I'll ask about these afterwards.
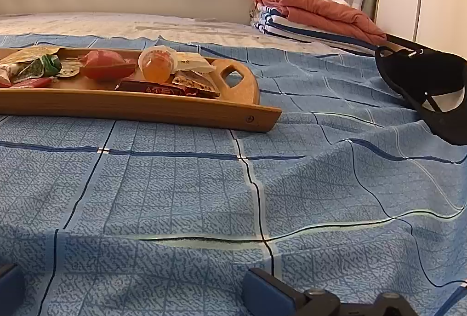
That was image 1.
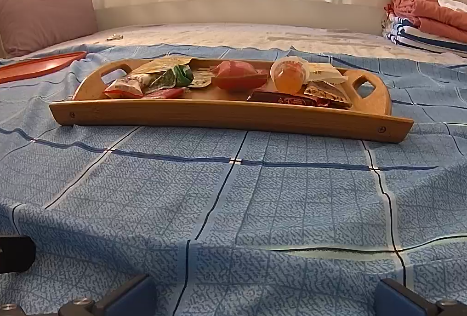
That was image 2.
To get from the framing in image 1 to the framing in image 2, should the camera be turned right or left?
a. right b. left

b

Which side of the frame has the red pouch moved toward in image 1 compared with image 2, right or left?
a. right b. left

b

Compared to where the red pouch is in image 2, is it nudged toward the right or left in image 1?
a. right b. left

b

